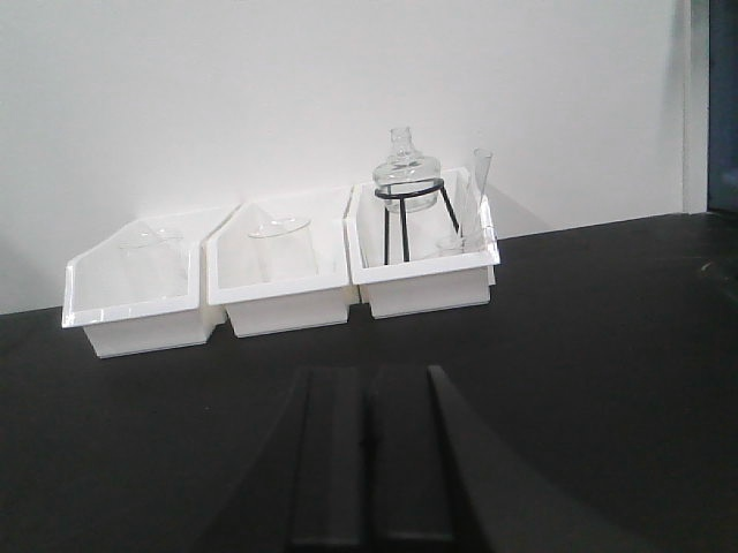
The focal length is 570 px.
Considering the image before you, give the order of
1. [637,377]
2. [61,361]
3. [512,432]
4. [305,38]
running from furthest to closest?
[305,38], [61,361], [637,377], [512,432]

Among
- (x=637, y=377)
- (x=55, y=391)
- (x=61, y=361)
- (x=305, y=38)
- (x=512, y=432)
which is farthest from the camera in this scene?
(x=305, y=38)

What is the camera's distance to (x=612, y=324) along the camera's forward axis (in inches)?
21.29

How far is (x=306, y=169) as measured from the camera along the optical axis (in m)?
0.794

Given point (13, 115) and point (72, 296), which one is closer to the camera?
point (72, 296)

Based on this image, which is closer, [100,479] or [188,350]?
[100,479]

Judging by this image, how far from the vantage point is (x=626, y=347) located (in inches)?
19.74

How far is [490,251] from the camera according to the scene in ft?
1.919

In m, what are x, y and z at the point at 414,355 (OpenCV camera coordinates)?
(0.042, 0.093, 0.544)

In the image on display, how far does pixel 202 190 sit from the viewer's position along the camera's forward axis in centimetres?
80.6

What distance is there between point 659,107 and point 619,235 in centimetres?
17.7

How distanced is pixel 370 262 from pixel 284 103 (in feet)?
0.835

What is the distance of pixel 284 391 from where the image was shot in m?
0.522

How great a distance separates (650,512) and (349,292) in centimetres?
38.2

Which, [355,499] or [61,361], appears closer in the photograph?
[355,499]

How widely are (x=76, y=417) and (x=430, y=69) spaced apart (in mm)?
570

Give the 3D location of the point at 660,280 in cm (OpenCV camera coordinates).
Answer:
(30.9, 2.3, 61.3)

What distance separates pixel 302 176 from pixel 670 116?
49.8 cm

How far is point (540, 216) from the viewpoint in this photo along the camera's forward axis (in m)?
0.811

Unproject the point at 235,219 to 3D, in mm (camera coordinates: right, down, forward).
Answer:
(-169, -50, 721)

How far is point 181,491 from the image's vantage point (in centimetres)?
41.6

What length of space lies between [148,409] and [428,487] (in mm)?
511

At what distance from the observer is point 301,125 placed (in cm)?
77.3
